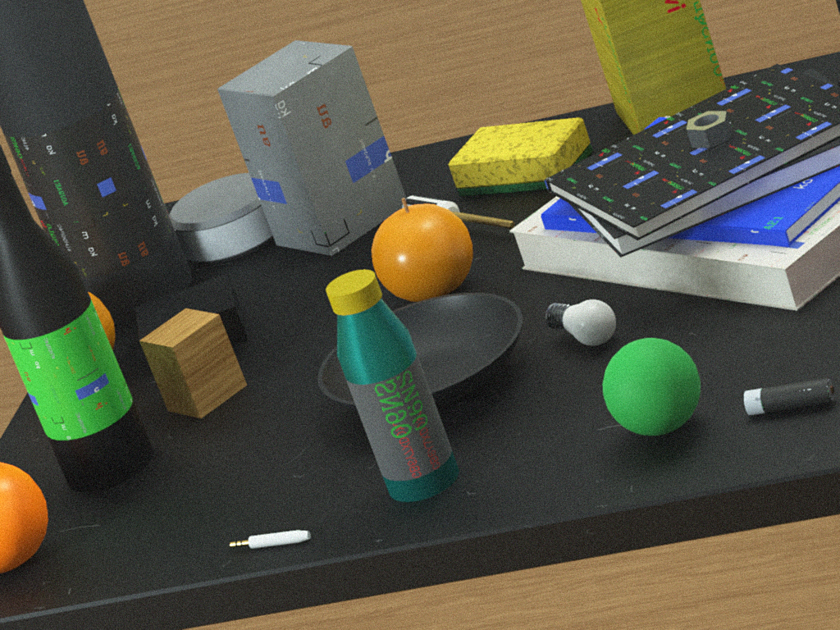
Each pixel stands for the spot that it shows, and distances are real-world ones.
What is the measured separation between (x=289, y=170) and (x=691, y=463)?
0.51 meters

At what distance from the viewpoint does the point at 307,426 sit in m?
1.83

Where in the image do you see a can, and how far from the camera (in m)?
(221,221), 2.098 m

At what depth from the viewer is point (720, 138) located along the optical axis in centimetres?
185.1

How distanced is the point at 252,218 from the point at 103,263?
11.9cm

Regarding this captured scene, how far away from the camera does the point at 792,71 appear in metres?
1.92

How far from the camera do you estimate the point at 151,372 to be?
1.98 metres

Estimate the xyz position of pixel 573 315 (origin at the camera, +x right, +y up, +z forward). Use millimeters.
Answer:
(96, 0, 1794)

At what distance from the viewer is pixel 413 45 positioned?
4.49m

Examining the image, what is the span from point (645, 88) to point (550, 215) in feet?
0.55

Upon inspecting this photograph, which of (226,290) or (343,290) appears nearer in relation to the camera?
(343,290)

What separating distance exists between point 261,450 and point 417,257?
0.18m

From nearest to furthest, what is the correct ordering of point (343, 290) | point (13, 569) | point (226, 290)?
point (343, 290) < point (13, 569) < point (226, 290)

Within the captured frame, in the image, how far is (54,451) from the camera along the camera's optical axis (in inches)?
72.89

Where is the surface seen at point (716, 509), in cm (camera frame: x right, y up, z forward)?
(16.6, -10.8, 160.5)

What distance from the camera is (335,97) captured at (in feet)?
6.70

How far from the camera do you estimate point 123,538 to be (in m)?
1.78

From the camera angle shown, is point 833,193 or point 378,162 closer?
point 833,193

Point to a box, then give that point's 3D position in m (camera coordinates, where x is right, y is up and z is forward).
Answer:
[313, 146], at (-0.075, 0.120, 2.036)
